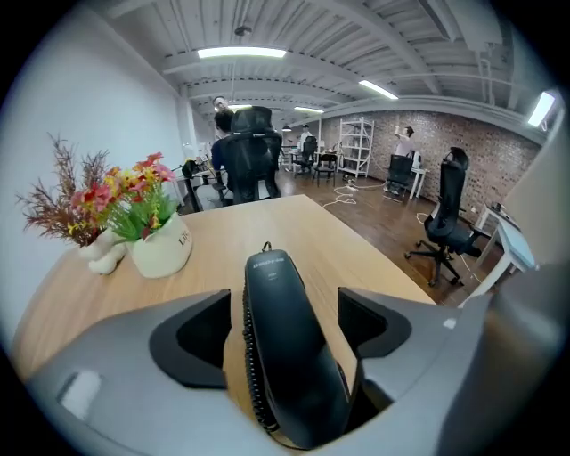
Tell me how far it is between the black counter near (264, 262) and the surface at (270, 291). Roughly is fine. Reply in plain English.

I don't see a black counter.

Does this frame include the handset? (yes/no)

yes

